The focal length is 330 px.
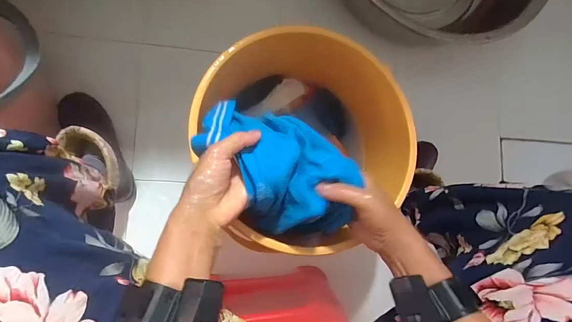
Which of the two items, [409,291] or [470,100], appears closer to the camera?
[409,291]

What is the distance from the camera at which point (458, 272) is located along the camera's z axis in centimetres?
44.0

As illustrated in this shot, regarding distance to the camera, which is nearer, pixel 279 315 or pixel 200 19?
pixel 279 315

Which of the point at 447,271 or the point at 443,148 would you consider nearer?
the point at 447,271

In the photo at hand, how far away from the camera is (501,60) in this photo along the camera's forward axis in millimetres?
875

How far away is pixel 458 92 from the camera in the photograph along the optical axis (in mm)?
985

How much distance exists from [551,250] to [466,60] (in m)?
0.75

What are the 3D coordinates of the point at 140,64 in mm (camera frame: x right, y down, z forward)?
(-335, -220, 745)

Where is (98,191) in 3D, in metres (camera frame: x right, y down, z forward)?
(-0.226, 0.037, 0.389)

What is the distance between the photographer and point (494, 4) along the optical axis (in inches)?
35.26

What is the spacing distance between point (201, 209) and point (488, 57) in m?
0.93

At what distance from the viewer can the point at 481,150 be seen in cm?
92.8

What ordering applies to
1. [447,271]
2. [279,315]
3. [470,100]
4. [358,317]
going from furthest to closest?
[470,100]
[358,317]
[279,315]
[447,271]

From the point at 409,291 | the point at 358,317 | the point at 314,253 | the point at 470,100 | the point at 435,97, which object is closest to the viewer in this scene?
the point at 409,291

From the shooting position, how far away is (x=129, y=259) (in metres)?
0.35

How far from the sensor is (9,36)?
0.49m

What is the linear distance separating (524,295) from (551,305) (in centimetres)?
2.5

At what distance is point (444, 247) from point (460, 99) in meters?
0.60

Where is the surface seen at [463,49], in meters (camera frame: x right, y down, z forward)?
(0.511, -0.321, 0.954)

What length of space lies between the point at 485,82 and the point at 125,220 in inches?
38.32

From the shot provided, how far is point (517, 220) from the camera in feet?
1.38

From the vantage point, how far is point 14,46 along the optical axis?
492 millimetres

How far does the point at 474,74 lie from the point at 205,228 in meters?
0.93
